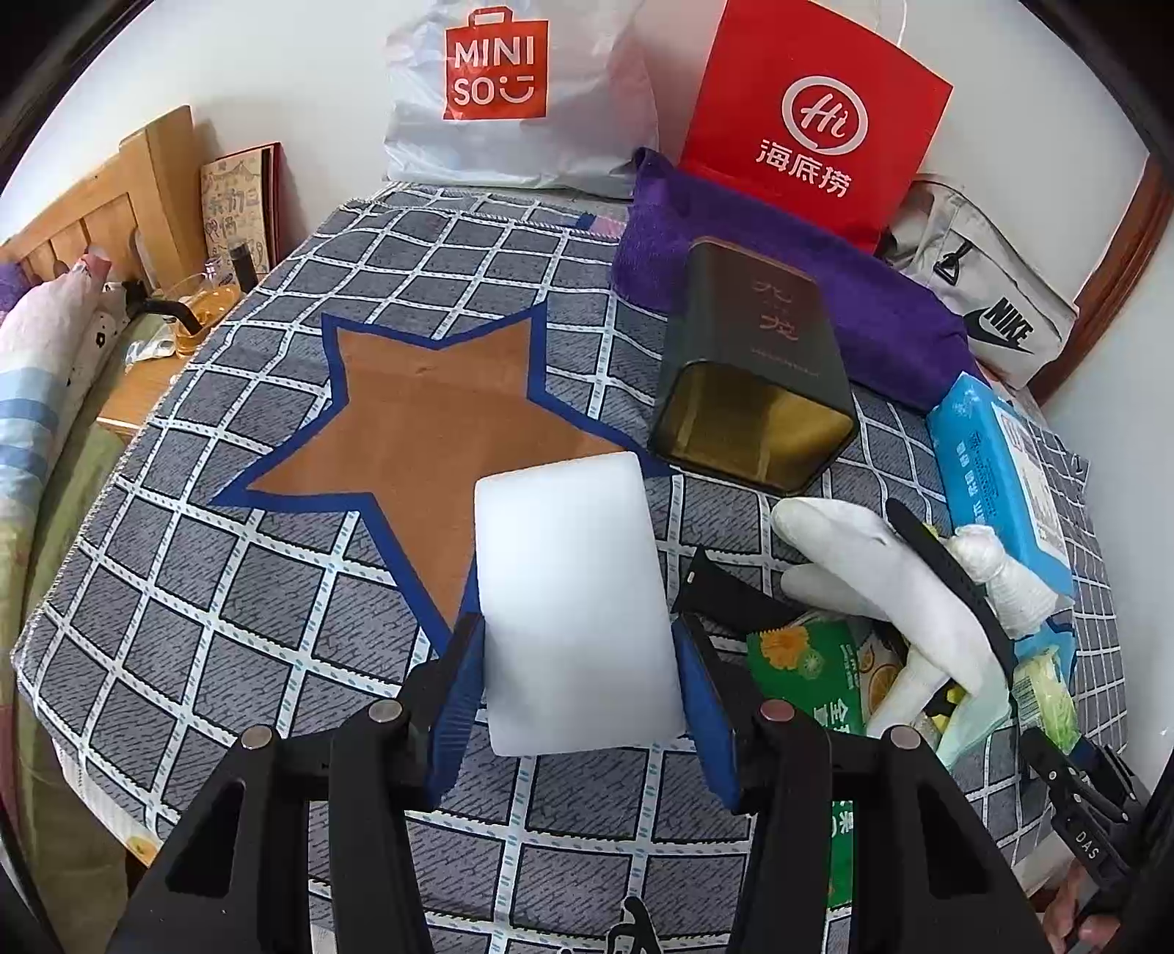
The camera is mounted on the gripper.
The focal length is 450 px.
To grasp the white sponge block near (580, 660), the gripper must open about 46 millimetres.
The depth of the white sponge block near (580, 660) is 106 millimetres.
